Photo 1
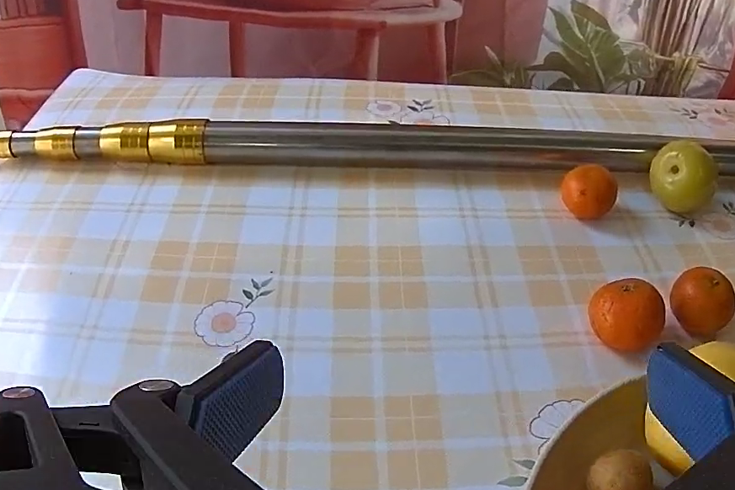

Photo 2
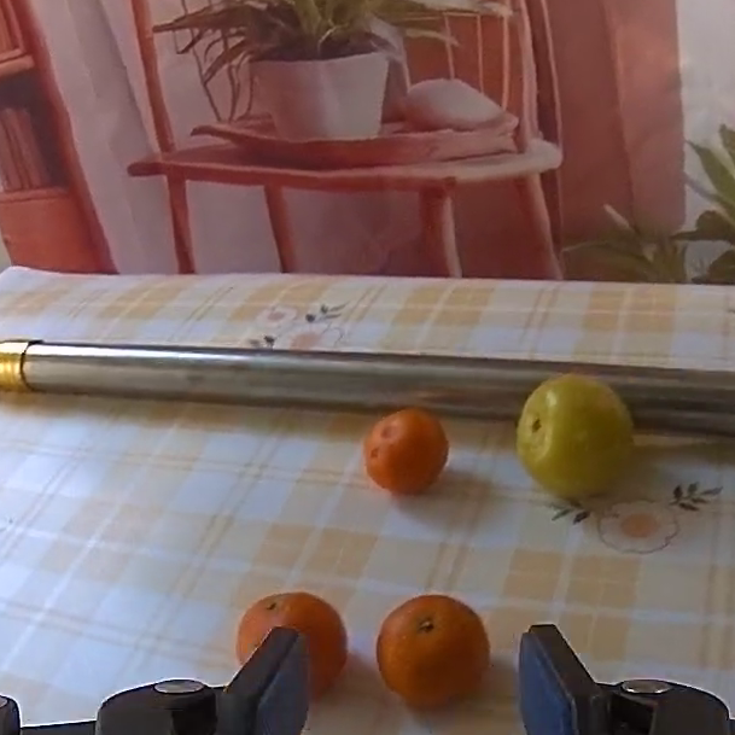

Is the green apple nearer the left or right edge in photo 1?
Right.

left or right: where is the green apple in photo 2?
Right.

